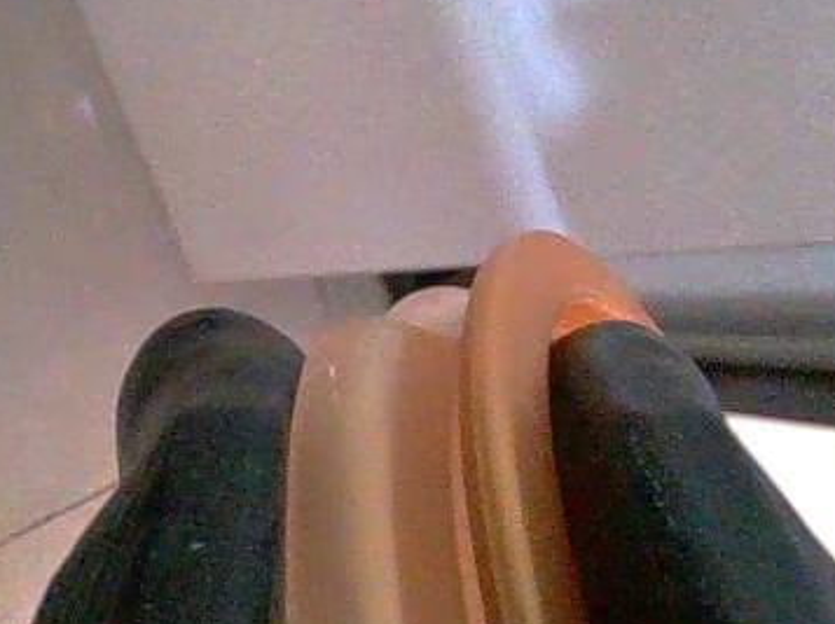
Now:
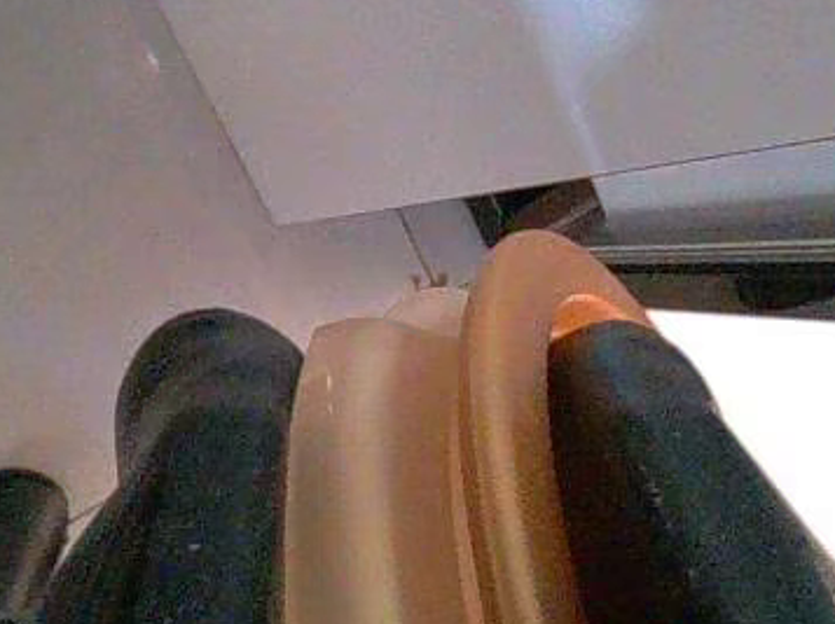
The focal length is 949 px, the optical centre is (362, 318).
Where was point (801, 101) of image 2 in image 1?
[734, 187]
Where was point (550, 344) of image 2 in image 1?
on the gripper
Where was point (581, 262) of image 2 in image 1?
on the gripper
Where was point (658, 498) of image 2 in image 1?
on the gripper
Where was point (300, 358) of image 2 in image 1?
on the gripper
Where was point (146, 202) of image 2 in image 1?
[67, 248]
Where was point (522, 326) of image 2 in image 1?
on the gripper
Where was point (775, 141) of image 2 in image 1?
[707, 223]
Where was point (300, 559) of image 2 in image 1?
on the gripper
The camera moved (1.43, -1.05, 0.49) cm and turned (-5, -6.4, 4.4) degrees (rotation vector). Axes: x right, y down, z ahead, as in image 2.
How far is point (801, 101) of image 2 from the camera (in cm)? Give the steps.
Match in image 1: (734, 187)
Lens distortion: small
Corrected for the turn = (734, 187) rotated by (5, 6.4, -4.4) degrees = (855, 57)
Disparity in x = 855 - 801 = 54 px
Pixels from centre = 855 - 362 = 493 px
Depth = (focal length * move right - pixels from centre * move ahead) / disparity = (949 * 1.43 - 493 * 0.49) / 54 = (1357.07 - 241.57) / 54 = 1115.5 / 54 = 20.7 cm
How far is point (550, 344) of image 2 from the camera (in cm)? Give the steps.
Match in image 1: it moves with the camera, so can't triangulate
Depth ~ 9.0 cm
